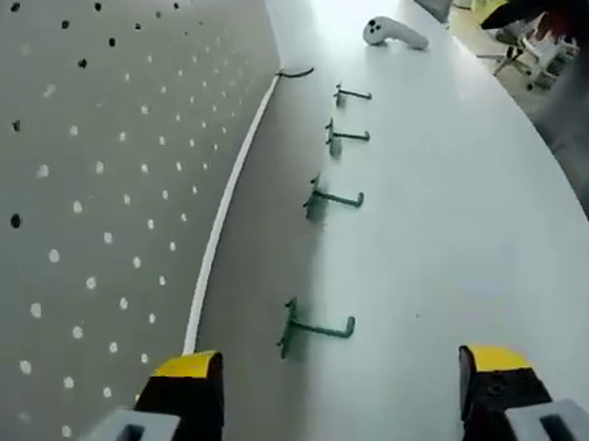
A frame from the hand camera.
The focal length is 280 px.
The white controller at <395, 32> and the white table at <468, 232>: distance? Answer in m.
About 0.42 m
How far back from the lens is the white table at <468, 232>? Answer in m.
About 0.19 m
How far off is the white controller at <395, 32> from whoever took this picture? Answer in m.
About 0.40 m
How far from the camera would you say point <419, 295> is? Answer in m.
About 0.17 m
